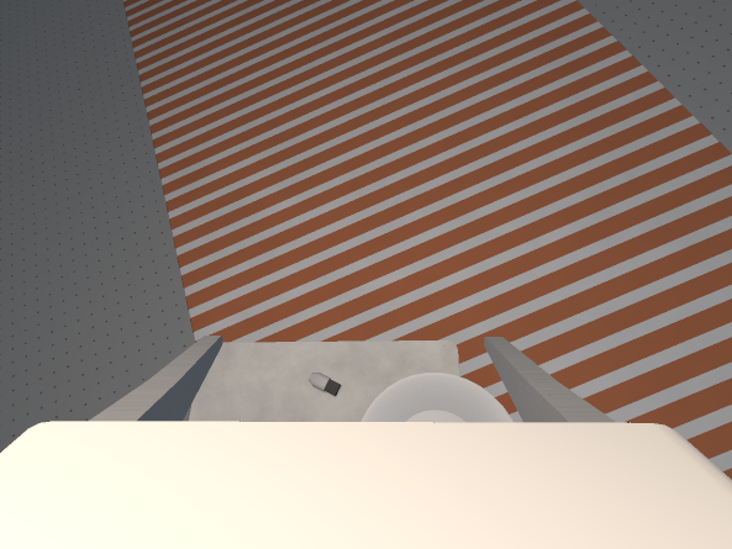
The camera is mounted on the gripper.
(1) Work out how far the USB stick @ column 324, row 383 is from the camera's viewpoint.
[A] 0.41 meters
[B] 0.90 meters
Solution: A
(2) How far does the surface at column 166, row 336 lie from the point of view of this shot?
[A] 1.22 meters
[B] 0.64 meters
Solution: A
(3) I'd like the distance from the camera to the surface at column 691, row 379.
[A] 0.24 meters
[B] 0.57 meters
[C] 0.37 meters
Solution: C
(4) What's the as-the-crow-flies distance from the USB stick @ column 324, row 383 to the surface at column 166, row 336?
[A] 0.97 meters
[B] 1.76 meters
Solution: A
